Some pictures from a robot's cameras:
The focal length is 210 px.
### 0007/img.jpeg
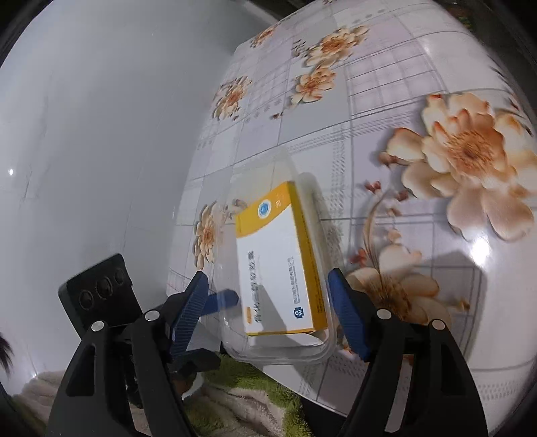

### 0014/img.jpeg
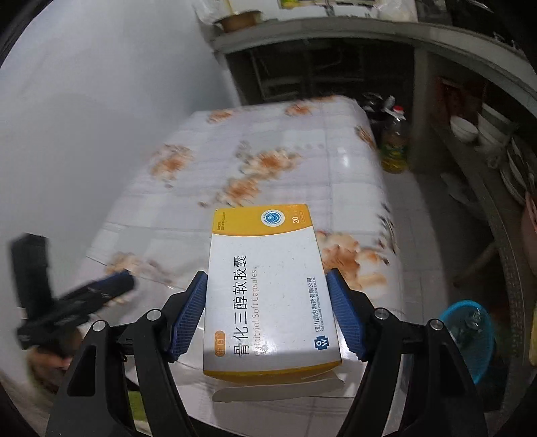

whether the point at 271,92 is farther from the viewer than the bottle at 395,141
yes

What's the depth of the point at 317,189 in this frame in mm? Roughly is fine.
306 mm

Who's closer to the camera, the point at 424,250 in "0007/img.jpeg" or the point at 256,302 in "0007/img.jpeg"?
the point at 424,250 in "0007/img.jpeg"

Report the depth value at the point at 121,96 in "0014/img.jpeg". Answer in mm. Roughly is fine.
400 mm

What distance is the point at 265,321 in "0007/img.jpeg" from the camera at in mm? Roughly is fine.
143 mm

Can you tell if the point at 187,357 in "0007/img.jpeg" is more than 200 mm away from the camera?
no

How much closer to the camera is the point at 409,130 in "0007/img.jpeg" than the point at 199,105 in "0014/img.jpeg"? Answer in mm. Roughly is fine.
671 mm

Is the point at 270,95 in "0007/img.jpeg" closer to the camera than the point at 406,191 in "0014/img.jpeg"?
yes

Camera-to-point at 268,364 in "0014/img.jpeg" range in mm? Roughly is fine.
83 mm

